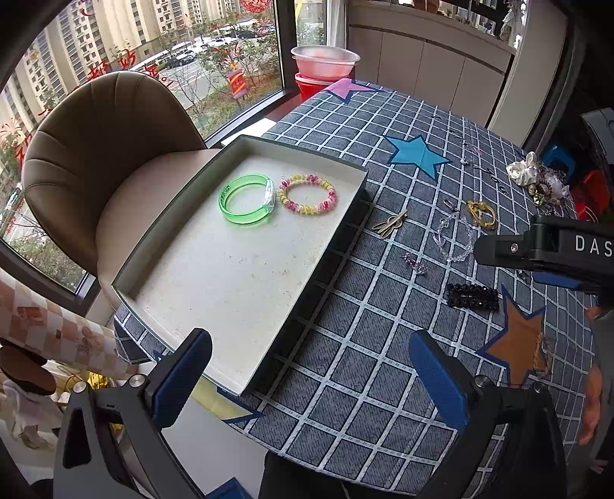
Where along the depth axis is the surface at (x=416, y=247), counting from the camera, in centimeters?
Approx. 26.4 centimeters
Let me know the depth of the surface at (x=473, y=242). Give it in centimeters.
Approx. 26.4 centimeters
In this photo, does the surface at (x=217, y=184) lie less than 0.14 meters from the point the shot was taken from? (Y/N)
N
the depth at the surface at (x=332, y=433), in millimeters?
Approx. 178 millimeters
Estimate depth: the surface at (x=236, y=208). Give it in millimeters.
Approx. 291 millimeters
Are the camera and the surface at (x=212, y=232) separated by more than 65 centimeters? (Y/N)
N
